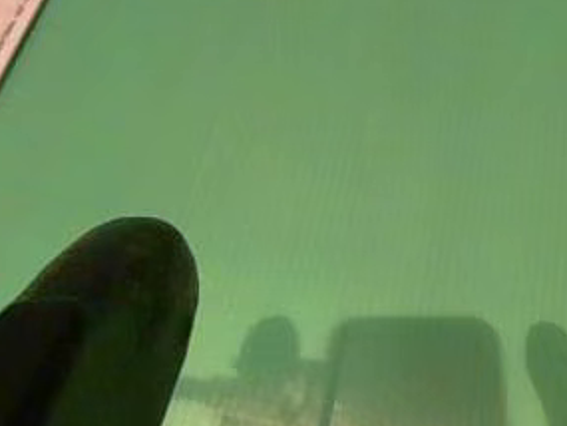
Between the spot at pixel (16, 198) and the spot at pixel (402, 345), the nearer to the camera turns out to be the spot at pixel (402, 345).
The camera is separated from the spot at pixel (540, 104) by 27 centimetres.
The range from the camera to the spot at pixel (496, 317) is 23 centimetres.
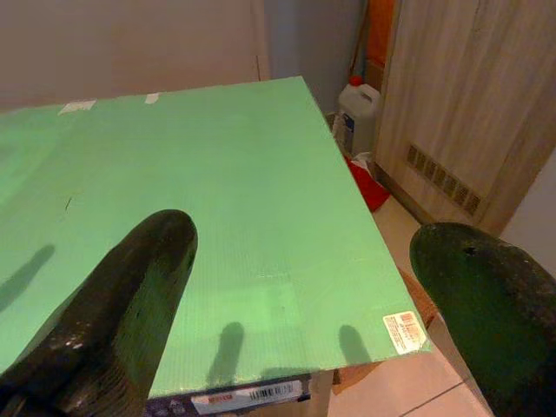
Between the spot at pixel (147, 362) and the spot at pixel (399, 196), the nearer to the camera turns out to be the spot at pixel (147, 362).
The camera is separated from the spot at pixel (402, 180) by 97 centimetres.
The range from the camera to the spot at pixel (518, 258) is 7 centimetres.
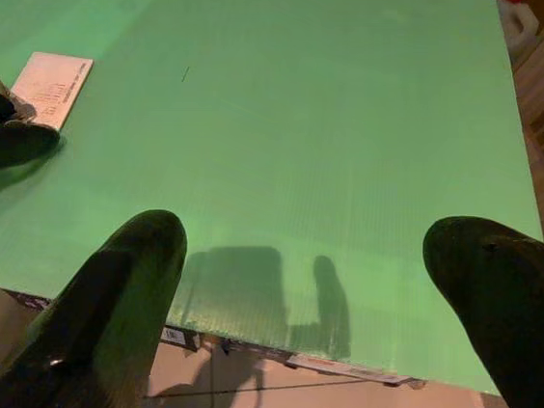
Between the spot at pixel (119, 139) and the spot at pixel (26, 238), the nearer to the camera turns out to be the spot at pixel (26, 238).
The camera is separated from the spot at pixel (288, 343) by 23 centimetres.
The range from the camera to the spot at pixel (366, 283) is 25 centimetres.
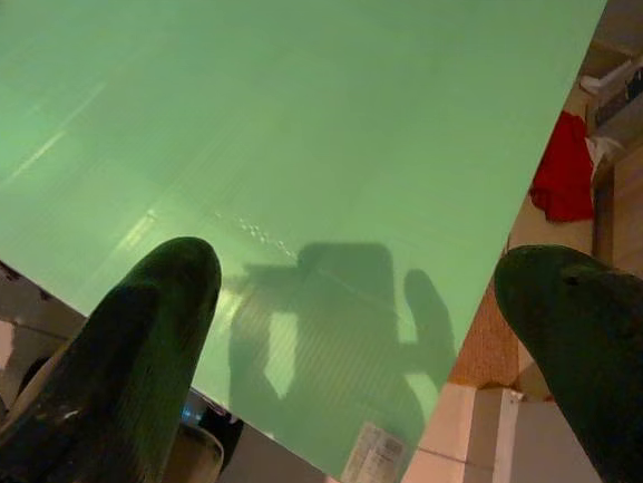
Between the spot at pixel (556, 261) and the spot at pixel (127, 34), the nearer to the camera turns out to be the spot at pixel (556, 261).
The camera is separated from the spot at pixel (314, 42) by 27 centimetres.
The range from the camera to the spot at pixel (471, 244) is 23 centimetres.
